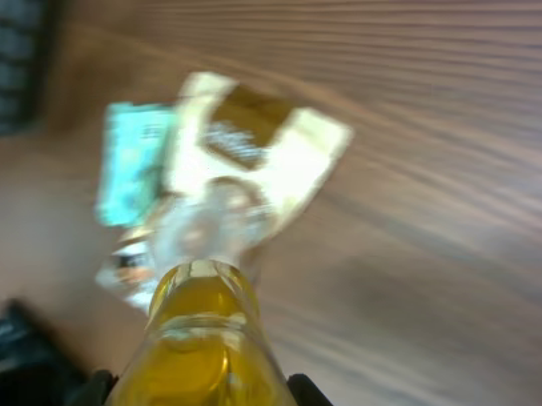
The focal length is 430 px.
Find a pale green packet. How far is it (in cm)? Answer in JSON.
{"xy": [140, 125], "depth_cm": 39.9}
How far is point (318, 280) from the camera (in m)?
0.335
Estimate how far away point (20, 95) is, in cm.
51.4
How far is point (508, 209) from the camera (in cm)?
26.3
